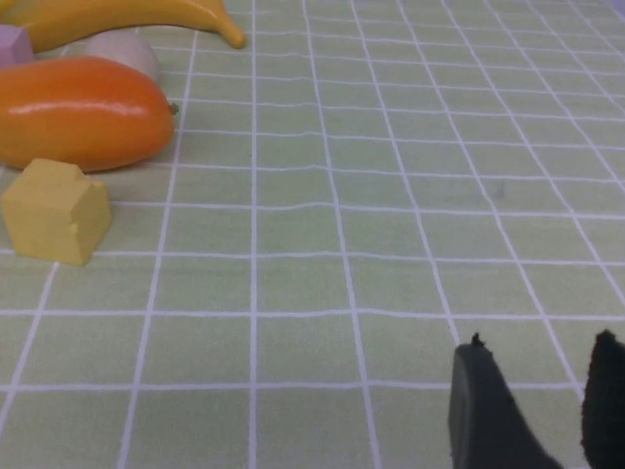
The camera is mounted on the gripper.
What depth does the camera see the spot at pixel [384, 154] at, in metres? 0.385 m
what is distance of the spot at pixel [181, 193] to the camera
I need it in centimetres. 33.7 cm
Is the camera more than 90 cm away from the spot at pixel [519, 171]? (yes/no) no
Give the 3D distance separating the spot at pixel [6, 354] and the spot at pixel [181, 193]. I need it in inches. 5.1 in
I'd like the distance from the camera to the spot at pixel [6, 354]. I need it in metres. 0.246 m
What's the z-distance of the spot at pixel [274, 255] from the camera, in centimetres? 30.6 cm
